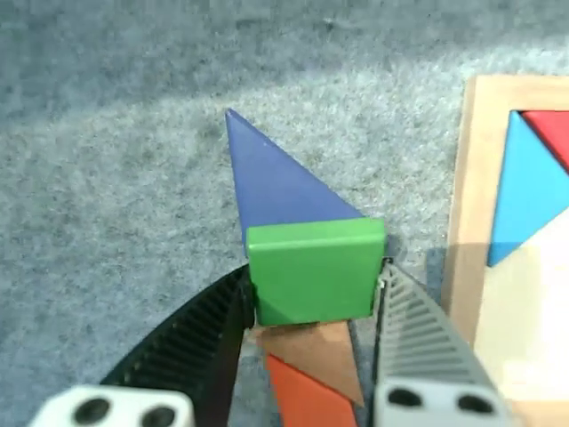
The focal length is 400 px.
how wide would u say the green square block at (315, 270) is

0.038m wide.

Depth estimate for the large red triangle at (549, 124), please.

0.116m from the camera.

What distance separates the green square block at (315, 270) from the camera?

Its depth is about 0.119m.

